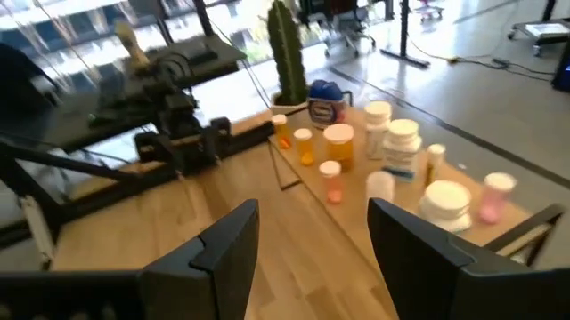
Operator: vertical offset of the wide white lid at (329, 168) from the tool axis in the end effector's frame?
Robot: down 8.9 centimetres
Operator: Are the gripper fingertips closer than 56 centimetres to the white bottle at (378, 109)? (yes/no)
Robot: yes
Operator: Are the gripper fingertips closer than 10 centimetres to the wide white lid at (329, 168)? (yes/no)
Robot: no
